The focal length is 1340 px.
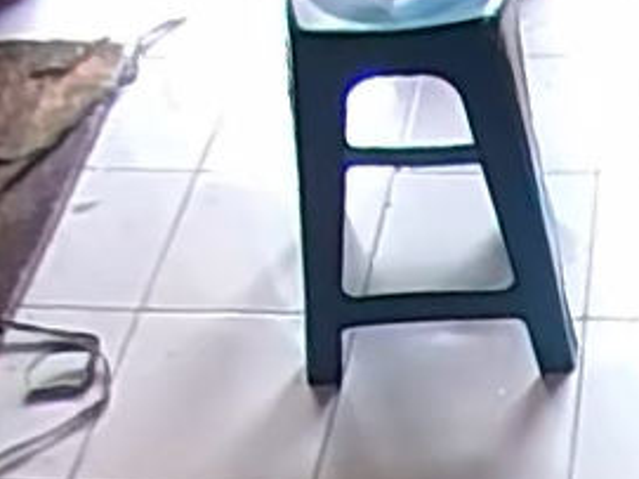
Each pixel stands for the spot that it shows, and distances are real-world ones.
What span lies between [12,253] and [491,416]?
0.829 m

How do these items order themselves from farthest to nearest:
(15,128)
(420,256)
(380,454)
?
(15,128) → (420,256) → (380,454)

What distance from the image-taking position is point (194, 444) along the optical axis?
1.754 meters

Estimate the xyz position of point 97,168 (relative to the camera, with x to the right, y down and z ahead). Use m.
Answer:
(-0.345, -0.108, 2.194)

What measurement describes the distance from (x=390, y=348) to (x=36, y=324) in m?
0.516

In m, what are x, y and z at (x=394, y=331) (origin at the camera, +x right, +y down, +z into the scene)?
(0.101, 0.123, 1.797)

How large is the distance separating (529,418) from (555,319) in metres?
0.132

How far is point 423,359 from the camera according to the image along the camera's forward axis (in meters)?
1.774

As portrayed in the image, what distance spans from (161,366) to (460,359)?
40.3 cm

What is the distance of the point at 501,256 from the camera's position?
187.5cm

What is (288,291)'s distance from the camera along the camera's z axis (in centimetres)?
214.3

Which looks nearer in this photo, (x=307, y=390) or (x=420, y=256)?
(x=307, y=390)

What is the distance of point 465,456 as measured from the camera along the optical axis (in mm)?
1633

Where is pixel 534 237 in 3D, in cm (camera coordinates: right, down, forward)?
(27.0, -0.4, 167.6)

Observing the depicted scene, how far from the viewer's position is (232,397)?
1781 mm

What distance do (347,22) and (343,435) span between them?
505 millimetres

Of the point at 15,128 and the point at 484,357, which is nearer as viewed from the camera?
the point at 484,357

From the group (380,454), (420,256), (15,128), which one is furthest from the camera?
(15,128)

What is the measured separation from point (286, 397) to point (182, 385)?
15.6 centimetres

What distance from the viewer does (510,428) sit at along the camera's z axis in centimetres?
163.6

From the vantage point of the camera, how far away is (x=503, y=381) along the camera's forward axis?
1.663 meters

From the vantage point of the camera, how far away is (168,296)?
84.37 inches
